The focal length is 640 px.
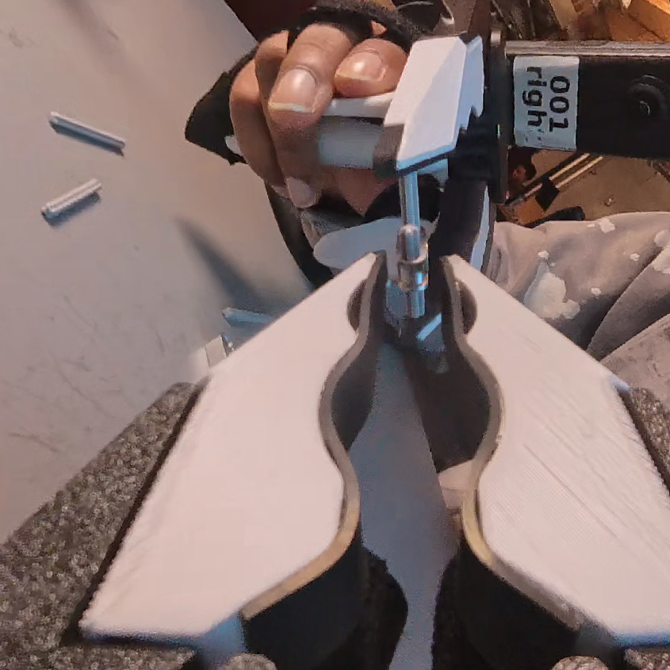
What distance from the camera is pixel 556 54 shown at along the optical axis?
25.9 centimetres

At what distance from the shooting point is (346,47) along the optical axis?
0.666 feet

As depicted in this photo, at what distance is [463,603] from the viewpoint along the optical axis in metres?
0.079

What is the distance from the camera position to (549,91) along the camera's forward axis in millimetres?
267

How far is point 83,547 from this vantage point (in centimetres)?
7.7

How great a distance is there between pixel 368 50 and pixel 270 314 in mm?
168

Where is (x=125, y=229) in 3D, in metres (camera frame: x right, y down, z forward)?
(-0.080, -0.043, 0.268)

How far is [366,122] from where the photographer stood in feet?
0.804

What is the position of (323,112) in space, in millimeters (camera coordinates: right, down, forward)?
(-2, -68, 194)

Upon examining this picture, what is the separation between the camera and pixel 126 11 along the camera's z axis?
40.1 centimetres

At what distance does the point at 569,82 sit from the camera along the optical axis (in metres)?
0.259

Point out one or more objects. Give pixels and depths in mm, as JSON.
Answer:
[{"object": "grey connector", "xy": [407, 295], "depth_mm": 162}, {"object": "axle", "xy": [407, 204], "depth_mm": 157}]
